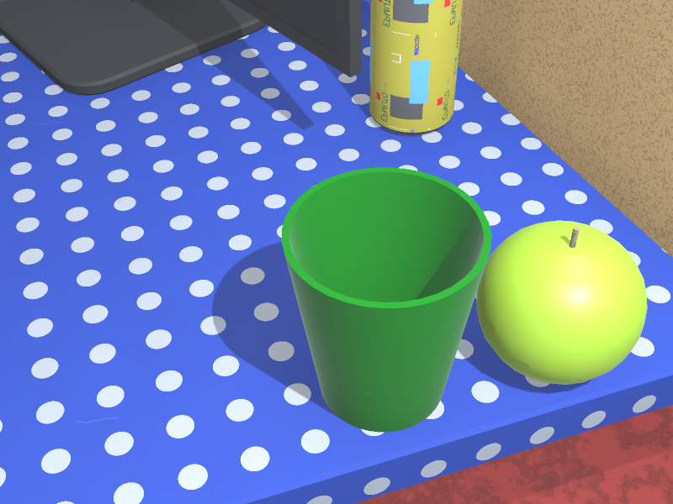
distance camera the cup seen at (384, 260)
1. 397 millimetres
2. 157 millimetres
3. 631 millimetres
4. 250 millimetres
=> 1
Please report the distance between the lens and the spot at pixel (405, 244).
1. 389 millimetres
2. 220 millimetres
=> 1
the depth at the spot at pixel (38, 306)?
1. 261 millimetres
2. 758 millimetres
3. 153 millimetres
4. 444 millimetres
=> 4
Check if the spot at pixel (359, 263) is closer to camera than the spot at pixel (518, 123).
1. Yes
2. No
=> 1
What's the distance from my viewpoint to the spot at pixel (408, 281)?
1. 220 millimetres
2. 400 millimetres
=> 2
